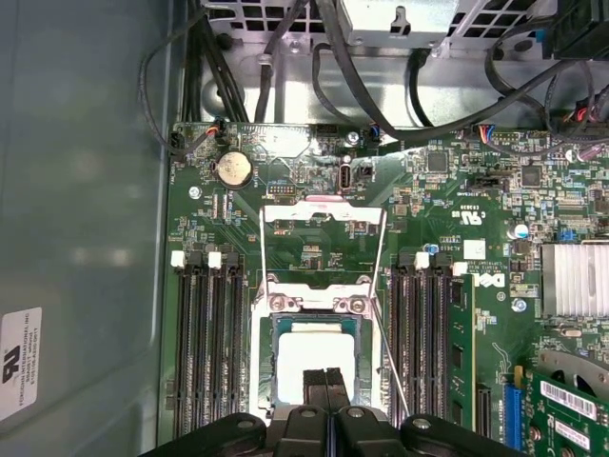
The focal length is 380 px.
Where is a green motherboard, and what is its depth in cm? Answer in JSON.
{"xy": [495, 218], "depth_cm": 22.7}
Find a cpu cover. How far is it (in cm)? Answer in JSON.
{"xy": [323, 210], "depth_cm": 18.1}
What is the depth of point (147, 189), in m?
0.204
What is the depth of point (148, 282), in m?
0.207
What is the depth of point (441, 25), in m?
0.151
